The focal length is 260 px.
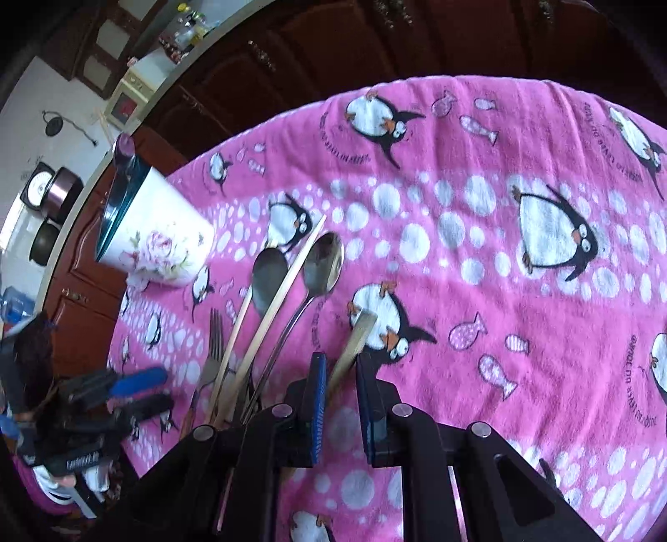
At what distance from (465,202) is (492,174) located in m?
0.03

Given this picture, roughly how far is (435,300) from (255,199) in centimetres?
18.7

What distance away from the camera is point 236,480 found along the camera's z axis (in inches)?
1.96

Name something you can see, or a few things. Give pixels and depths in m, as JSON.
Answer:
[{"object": "flat wooden stick", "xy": [357, 340], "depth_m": 0.136}, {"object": "fork", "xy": [214, 346], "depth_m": 0.196}]

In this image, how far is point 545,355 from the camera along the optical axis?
90 millimetres

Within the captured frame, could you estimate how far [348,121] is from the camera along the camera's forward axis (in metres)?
0.15

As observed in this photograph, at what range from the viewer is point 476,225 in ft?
0.41

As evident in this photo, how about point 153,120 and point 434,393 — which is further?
point 153,120

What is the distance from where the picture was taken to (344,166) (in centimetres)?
16.8

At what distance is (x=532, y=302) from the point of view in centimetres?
10.2

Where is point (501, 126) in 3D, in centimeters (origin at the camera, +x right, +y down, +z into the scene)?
(9.7, -10.0, 10.3)

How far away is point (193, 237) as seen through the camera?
0.788 feet

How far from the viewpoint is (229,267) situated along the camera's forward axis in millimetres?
224

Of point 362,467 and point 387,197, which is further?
point 387,197

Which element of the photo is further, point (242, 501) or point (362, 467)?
point (362, 467)

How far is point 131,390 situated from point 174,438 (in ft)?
0.20

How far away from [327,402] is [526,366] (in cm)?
10.6

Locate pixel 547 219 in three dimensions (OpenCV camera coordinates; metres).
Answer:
(0.115, -0.042, 0.100)
